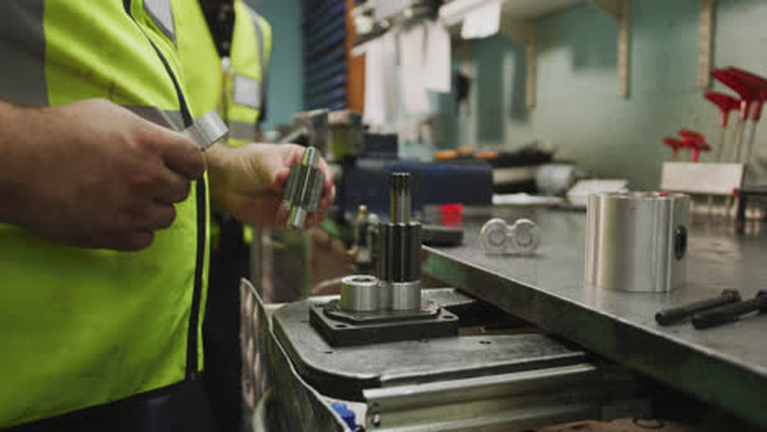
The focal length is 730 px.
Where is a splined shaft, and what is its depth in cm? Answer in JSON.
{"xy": [400, 251], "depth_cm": 60.4}
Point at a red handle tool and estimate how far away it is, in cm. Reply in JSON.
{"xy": [725, 115], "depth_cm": 129.0}
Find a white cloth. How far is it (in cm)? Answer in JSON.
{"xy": [381, 82], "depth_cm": 246.6}
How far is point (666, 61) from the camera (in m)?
1.503
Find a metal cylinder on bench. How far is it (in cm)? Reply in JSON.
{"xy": [636, 241], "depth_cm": 62.5}
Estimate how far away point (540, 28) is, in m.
1.980
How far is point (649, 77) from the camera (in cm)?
154.8
